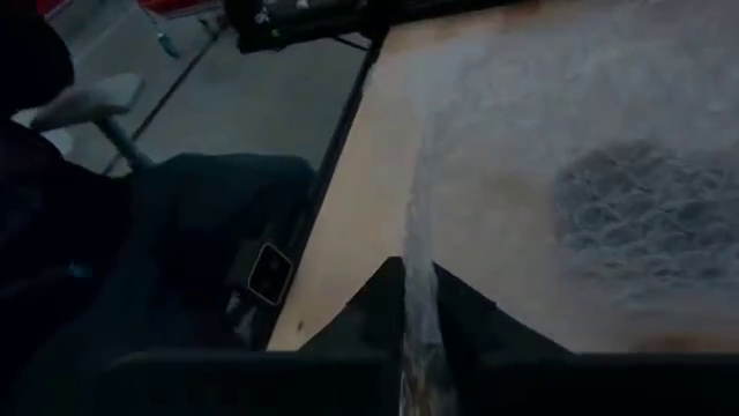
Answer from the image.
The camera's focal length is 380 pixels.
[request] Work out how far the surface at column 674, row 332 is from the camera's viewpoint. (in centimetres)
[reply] 21.0 centimetres.
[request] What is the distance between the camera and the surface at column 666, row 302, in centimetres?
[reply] 21.6 centimetres.
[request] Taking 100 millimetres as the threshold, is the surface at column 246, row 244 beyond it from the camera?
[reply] Yes.
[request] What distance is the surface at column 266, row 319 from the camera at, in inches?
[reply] 12.8 inches.
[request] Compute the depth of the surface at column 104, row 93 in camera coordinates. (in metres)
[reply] 0.649 metres.
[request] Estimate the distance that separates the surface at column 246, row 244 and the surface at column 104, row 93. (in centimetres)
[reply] 54.3 centimetres.
